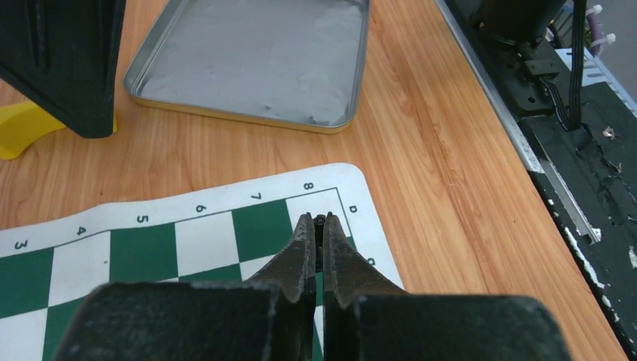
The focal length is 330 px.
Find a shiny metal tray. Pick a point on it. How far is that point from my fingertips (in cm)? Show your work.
Where the fingertips would meet: pixel (321, 221), depth ≈ 14.9 cm
Shiny metal tray: pixel (249, 53), depth ≈ 28.6 cm
Forward = object depth - fingertip depth = 28.6 - 14.9 = 13.7 cm
Right of the fingertips ≈ -6.5 cm
Down from the fingertips ≈ -13.3 cm
Total distance = √(forward² + right² + down²) = √(13.7² + (-6.5)² + (-13.3)²) = 20.2 cm
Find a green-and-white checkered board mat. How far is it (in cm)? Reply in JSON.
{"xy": [203, 234], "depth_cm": 21.0}
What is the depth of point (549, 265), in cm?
21.5
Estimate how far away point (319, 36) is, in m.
0.302
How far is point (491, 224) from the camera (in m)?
0.226
